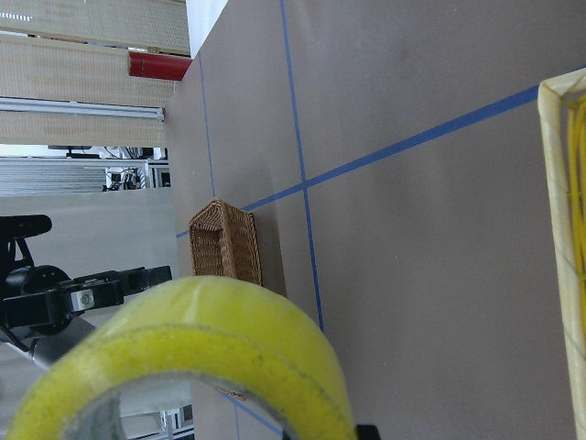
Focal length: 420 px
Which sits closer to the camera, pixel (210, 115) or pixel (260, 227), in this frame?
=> pixel (260, 227)
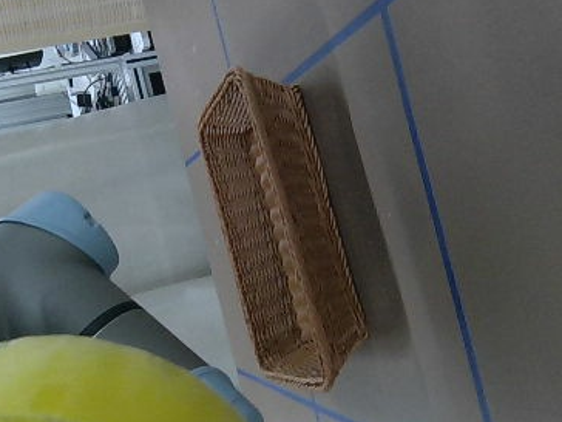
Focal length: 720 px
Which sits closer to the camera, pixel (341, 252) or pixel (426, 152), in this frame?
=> pixel (426, 152)
